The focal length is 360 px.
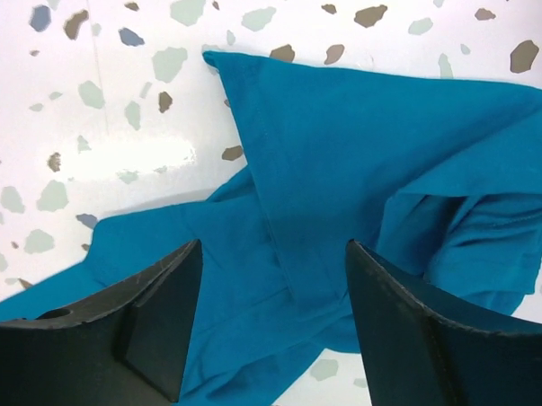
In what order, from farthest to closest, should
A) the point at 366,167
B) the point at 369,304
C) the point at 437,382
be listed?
the point at 366,167
the point at 369,304
the point at 437,382

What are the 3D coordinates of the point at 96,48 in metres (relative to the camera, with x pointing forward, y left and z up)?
(0.216, 0.106, 0.094)

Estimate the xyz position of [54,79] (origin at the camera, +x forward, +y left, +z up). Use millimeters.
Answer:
(220, 135, 77)

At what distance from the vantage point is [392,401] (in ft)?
0.292

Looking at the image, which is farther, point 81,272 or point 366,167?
point 81,272

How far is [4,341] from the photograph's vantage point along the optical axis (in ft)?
0.146

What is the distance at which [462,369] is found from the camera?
56 mm

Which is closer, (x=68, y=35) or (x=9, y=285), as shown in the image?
(x=68, y=35)

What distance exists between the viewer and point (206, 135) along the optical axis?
219 millimetres

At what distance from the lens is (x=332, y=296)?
0.190 metres

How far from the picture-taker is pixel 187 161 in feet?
0.727

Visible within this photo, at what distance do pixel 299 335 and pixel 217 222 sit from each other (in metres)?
0.080

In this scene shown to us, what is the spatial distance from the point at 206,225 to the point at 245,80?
8.7 centimetres

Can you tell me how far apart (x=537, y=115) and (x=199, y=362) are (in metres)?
0.226

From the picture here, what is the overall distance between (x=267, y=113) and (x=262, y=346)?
0.132m

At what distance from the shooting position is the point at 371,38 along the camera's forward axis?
20.5cm

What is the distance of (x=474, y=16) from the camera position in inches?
7.87

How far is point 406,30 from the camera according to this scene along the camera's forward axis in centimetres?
20.3

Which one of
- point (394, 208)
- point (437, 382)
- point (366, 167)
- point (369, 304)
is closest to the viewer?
point (437, 382)

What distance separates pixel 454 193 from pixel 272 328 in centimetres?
11.9

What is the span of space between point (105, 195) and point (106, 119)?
0.156 feet

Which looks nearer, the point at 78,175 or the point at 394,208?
the point at 394,208

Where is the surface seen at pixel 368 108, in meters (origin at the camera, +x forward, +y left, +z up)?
(0.197, -0.054, 0.053)
